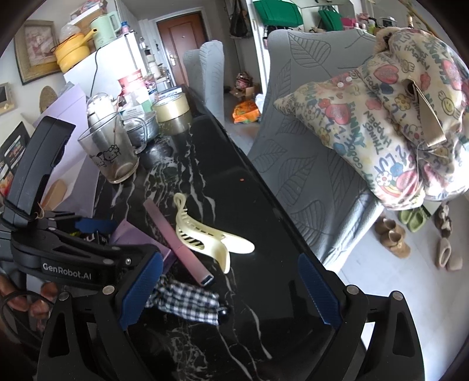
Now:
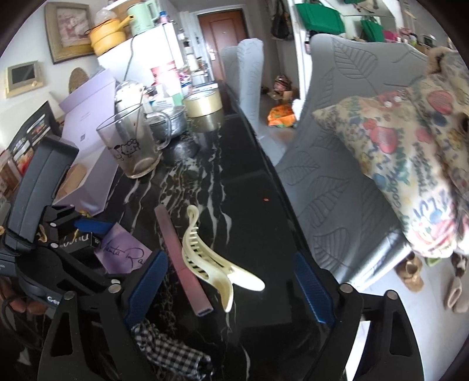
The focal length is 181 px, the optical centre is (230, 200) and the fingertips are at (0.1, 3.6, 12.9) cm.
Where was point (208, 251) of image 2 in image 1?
[200, 225]
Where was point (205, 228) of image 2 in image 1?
[192, 212]
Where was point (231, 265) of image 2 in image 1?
[222, 232]
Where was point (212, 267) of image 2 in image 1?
[207, 236]
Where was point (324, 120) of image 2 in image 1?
[284, 106]
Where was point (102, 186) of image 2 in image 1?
[88, 194]
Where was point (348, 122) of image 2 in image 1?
[306, 105]
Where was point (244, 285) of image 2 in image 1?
[236, 251]
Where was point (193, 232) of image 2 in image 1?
[184, 213]
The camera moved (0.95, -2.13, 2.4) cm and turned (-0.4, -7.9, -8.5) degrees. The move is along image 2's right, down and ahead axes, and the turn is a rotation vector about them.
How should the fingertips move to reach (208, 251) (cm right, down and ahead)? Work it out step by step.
Match in image 1: (200, 225)
Lens distortion: small
With the camera's turn undone = (200, 225) rotated by (0.4, 7.9, 8.5) degrees = (222, 221)
Parallax in y = 221 - 251 = -30 px
Pixels from centre = 221 - 200 = 21 px
Depth = (focal length · move down - pixels from centre · move ahead) / parallax = (181 · (-2.13) - 21 · 2.4) / (-30) = (-385.53 - 50.4) / (-30) = -435.93 / (-30) = 14.5 cm
Right of the camera ≈ -1.8 cm
Down from the camera ≈ 4.3 cm
Offset = (right, down, depth) - fingertips = (-1.8, 4.3, 14.5) - (0.1, 3.6, 12.9) = (-1.9, 0.7, 1.6) cm
Between the fingers? maybe
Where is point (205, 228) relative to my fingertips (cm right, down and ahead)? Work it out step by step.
Match in image 1: (192, 212)
Lens distortion: small
With the camera's turn undone = (192, 212) rotated by (0.4, 7.9, 8.5) degrees = (216, 207)
Parallax in y = 207 - 228 = -21 px
Pixels from centre = 207 - 200 = 7 px
Depth = (focal length · move down - pixels from centre · move ahead) / parallax = (181 · (-2.13) - 7 · 2.4) / (-21) = (-385.53 - 16.8) / (-21) = -402.33 / (-21) = 19.2 cm
Right of the camera = (x - centre x) · depth / focal length = (205 - 230) · 19.2 / 181 = -2.7 cm
Down from the camera = (y - centre y) · depth / focal length = (228 - 200) · 19.2 / 181 = 3.0 cm
Offset = (right, down, depth) - fingertips = (-2.7, 3.0, 19.2) - (0.1, 3.6, 12.9) = (-2.8, -0.6, 6.3) cm
Between the fingers? no
